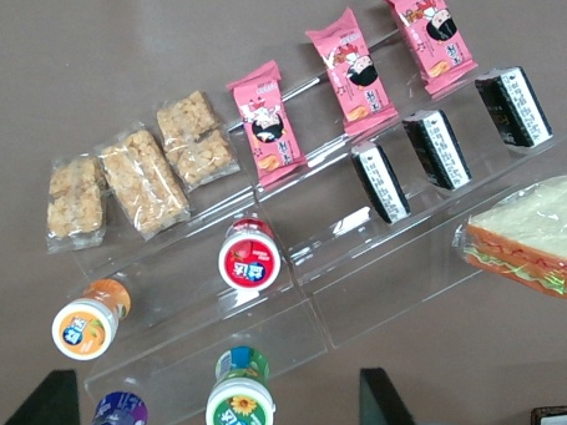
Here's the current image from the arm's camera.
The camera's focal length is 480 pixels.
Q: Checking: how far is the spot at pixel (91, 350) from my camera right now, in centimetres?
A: 43.3 centimetres
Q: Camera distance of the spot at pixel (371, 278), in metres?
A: 0.612 metres
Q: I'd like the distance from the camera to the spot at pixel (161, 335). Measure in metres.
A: 0.608 metres
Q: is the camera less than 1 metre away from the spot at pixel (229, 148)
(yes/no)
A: Yes
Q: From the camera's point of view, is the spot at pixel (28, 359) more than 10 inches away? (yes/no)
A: Yes
